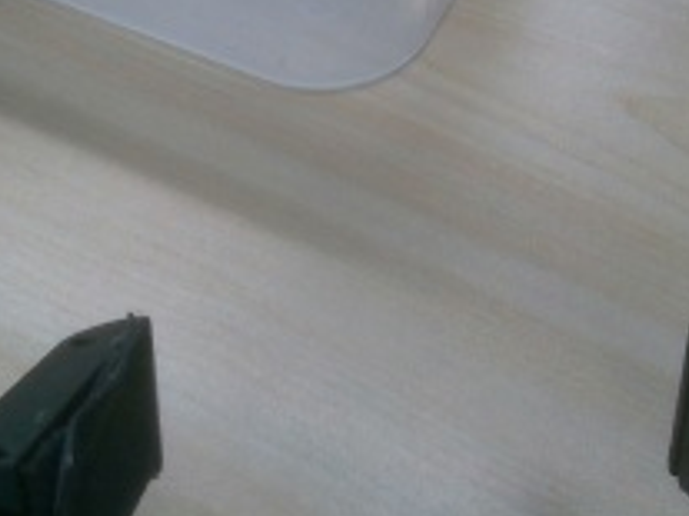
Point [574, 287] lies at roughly 160 millimetres from the camera.
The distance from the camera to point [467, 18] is 204 millimetres.
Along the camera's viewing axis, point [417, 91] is 189 millimetres out.
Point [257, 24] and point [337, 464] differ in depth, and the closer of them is point [337, 464].
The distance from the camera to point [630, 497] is 135 millimetres.
